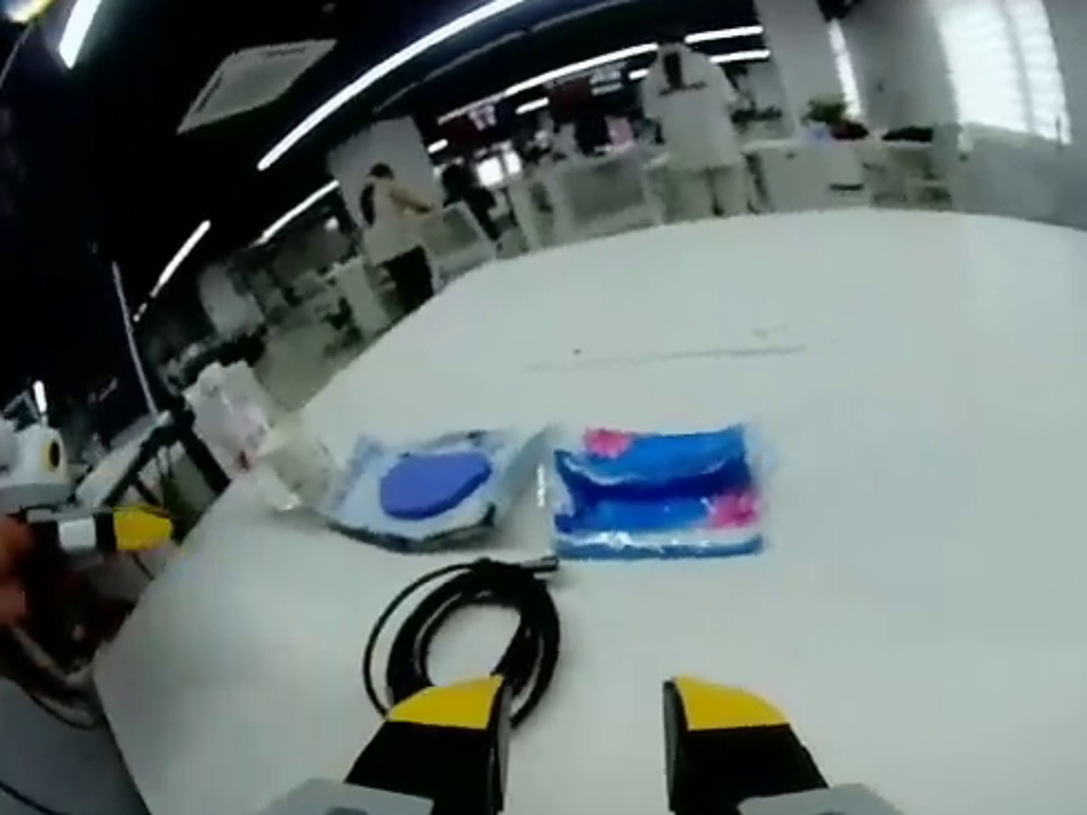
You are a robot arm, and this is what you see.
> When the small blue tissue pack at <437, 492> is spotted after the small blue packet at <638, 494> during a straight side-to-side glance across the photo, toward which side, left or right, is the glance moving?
Left
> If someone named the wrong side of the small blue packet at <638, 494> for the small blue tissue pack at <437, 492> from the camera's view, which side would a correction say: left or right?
Left
